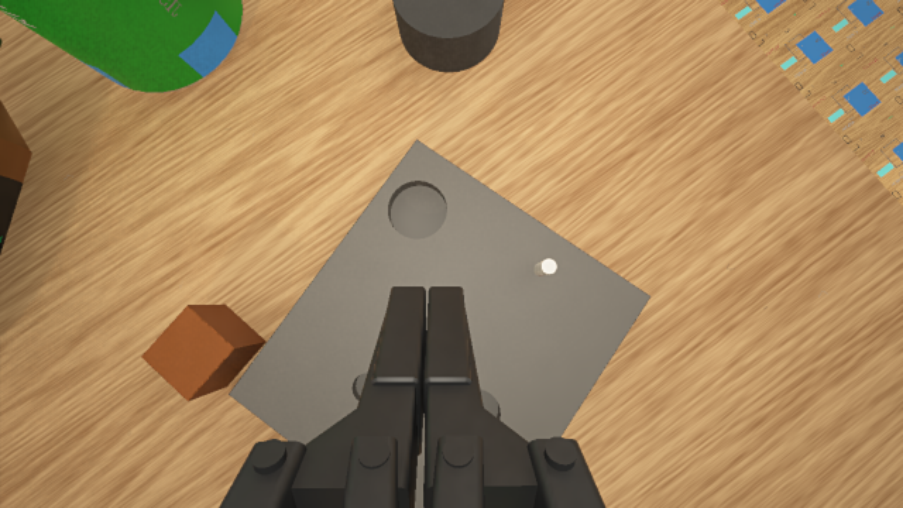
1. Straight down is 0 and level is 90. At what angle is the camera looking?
7 deg
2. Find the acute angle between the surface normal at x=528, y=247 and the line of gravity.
0 deg
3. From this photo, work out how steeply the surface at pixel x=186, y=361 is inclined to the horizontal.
0 deg
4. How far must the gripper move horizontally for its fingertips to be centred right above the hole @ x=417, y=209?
4 cm
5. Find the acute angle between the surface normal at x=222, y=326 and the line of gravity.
89 deg
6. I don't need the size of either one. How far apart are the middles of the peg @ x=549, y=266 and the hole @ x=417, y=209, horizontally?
5 cm
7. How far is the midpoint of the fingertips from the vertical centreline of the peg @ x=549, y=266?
4 cm
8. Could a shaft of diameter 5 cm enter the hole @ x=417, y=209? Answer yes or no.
no
